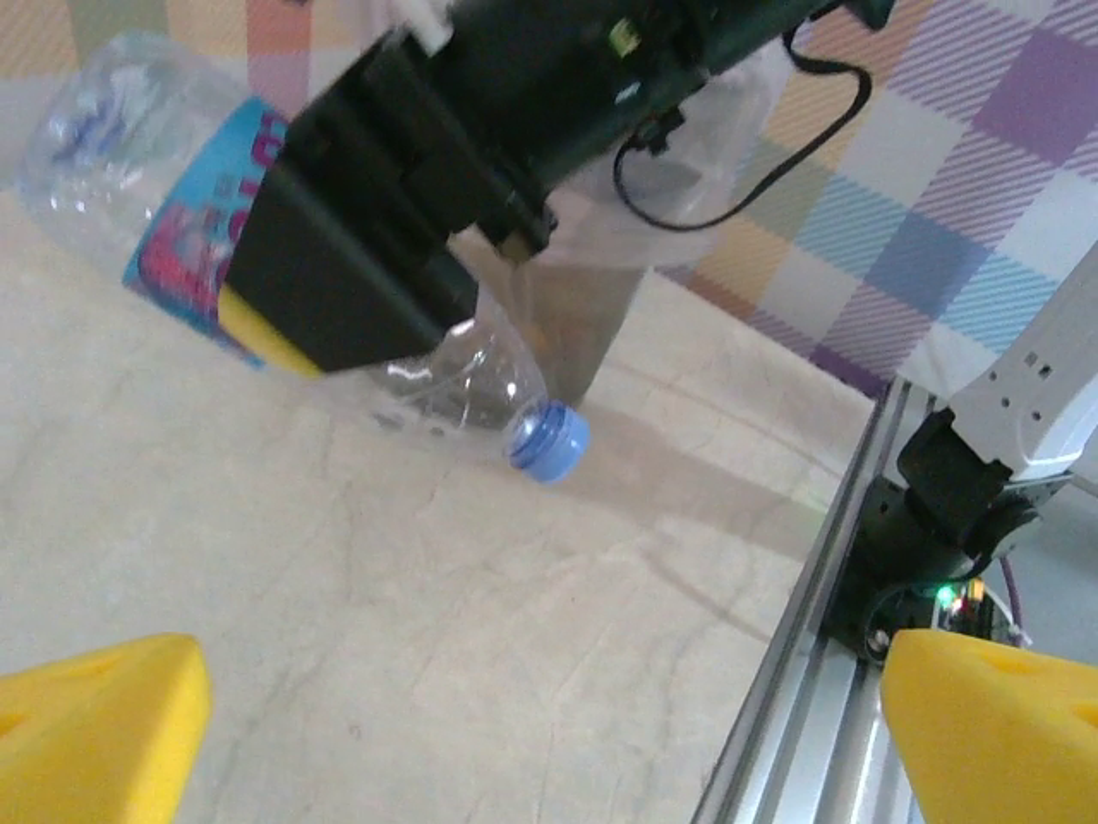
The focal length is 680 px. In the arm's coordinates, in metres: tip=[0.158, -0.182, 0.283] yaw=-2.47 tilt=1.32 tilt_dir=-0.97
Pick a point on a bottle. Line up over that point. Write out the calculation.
Bottle: pixel (450, 375)
Going straight down, the gripper lands: below the image
Offset right in the image ≈ -0.015 m
Offset up in the image ≈ 0.136 m
Image right, in the arm's axes = (cos(yaw), sin(yaw)) = (cos(-2.47), sin(-2.47)) = (-0.783, -0.622)
Image up, in the arm's axes = (-sin(yaw), cos(yaw)) = (0.622, -0.783)
Move = offset right × image right + offset up × image up = -0.015 × (-0.783, -0.622) + 0.136 × (0.622, -0.783) = (0.096, -0.097) m
New position = tip + move = (0.158, -0.182) + (0.096, -0.097) = (0.254, -0.279) m
Distance to move = √(0.096² + (-0.097)²) = 0.136 m
Lined up already (within 0.02 m)? 0.136 ≥ 0.02, so no
